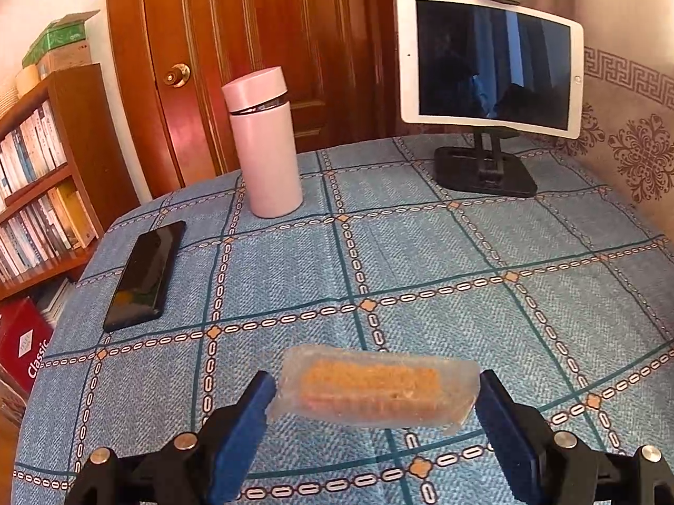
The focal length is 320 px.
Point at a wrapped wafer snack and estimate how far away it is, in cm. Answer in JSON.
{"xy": [376, 392], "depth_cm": 10.2}
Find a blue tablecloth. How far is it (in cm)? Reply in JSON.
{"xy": [428, 263], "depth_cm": 27.9}
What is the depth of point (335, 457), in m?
0.165
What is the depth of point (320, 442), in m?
0.172
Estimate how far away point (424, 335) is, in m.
0.223
